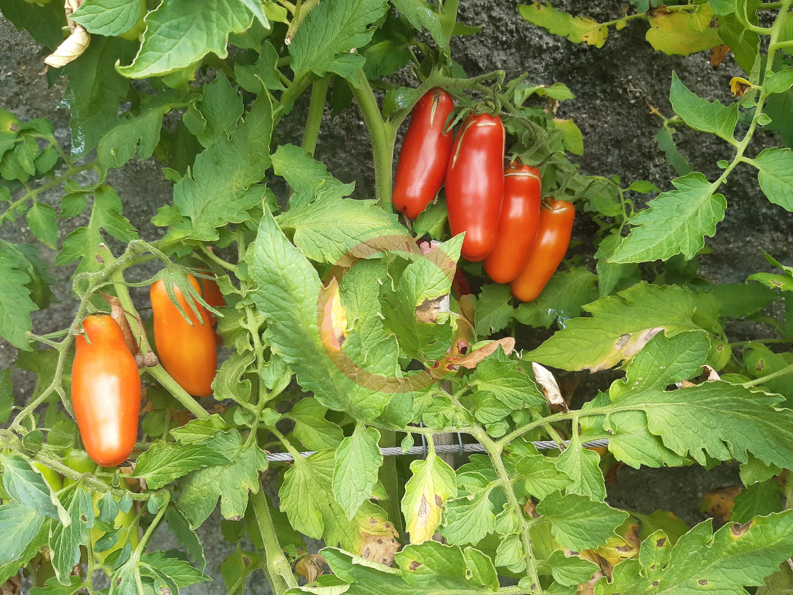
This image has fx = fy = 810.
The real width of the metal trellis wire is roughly 0.4 centimetres.
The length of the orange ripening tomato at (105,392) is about 8.2 centimetres.
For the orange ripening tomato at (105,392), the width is 3.7 centimetres.
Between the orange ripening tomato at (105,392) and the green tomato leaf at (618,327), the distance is 29.8 centimetres.
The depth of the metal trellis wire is 49.3 centimetres.
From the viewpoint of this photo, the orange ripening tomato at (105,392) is 43.9 centimetres away.
